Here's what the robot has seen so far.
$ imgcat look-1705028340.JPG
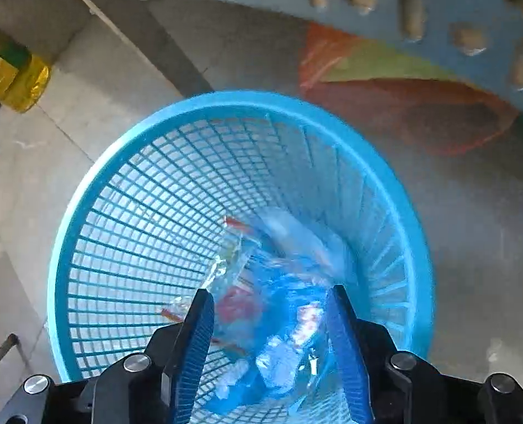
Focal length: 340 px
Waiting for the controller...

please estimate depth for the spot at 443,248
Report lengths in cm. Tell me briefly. Approximately 34.8 cm.
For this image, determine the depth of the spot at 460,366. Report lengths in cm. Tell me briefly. 30.8 cm.
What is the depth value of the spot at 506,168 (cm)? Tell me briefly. That's 33.8 cm.
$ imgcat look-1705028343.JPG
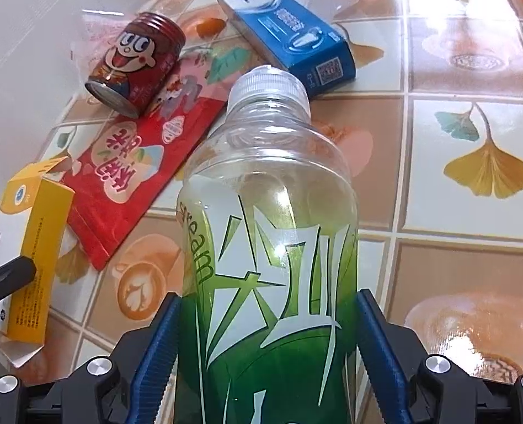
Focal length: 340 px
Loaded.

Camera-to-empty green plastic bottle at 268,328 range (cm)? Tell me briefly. Looks like 9.6 cm.
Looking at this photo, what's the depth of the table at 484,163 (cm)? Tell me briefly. It's about 15.5 cm away.
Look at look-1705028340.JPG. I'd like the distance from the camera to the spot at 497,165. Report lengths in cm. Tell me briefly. Its depth is about 34.3 cm.
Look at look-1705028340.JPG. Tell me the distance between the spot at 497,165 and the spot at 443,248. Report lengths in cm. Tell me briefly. About 12.9 cm, straight-line.
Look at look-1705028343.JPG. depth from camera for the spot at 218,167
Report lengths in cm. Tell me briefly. That's 11.6 cm.
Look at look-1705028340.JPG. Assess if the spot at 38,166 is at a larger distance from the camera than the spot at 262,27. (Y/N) Y.
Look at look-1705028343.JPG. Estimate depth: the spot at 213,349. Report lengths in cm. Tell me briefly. Roughly 9.7 cm from the viewpoint.
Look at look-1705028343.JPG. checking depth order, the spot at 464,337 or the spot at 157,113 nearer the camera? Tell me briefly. It looks like the spot at 464,337 is nearer.
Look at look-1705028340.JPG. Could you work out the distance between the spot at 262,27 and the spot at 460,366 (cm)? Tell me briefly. Just about 58.6 cm.
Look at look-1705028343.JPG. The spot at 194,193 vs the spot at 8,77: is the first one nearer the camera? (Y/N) Y.
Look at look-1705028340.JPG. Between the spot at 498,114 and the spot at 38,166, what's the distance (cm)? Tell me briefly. Just about 86.9 cm.
